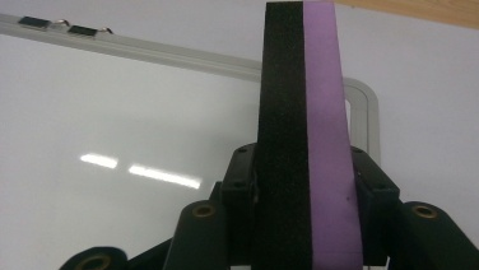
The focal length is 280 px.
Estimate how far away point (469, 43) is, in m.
0.233
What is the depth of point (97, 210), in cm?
13.1
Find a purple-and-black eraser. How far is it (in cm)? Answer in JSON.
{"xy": [306, 243], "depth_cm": 7.6}
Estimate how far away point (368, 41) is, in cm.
22.3
